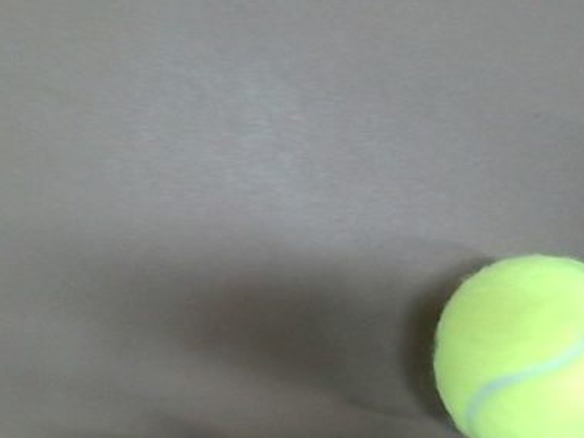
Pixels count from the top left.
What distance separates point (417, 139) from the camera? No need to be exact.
The camera is 22 cm from point (417, 139).

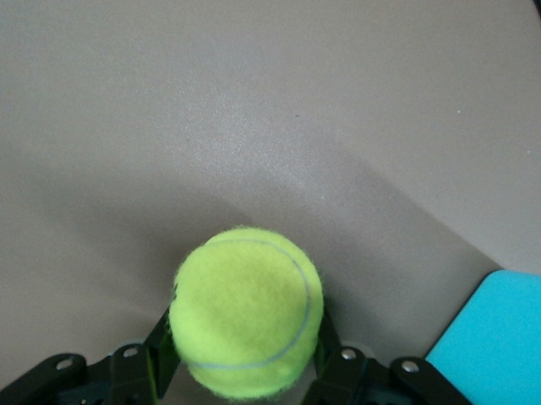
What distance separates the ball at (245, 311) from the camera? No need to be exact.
The camera is 13 cm from the ball at (245, 311).

